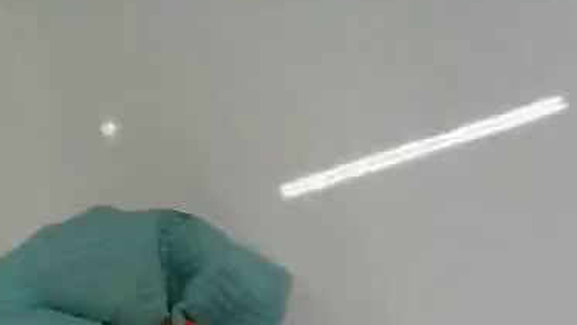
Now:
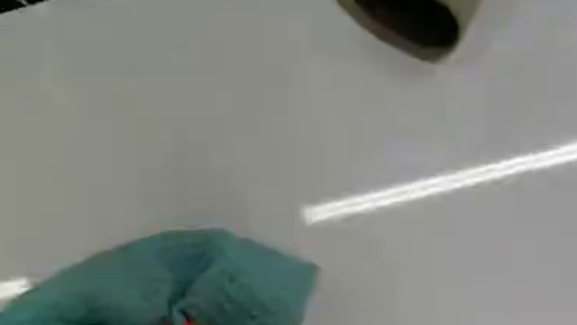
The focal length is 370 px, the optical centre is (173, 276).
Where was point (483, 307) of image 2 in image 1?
[346, 145]
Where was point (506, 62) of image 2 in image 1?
out of view
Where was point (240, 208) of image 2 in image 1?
[144, 88]
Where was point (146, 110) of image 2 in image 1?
[61, 16]
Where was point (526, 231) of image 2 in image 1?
[385, 83]
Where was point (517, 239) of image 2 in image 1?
[377, 90]
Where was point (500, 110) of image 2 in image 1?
out of view
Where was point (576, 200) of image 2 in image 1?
[429, 55]
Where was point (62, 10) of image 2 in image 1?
out of view
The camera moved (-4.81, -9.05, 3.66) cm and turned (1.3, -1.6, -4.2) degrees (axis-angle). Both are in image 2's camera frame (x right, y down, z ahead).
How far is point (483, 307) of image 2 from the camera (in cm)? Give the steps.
Same point in image 1: (346, 145)
Lens distortion: small
With the camera's turn undone = (346, 145) rotated by (-1.3, 1.6, 4.2) degrees = (366, 166)
Disparity in y = 166 − 307 = -141 px
Pixels from centre = 166 − 276 = -110 px
Depth = (focal length × move down − pixels from centre × move ahead) / disparity = (370 × (-9.05) − (-110) × 3.66) / (-141) = (-3348.5 − (-402.6)) / (-141) = -2945.9 / (-141) = 20.9 cm
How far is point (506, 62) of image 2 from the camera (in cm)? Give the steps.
Same point in image 1: out of view, so can't triangulate
Depth ≈ 25.4 cm
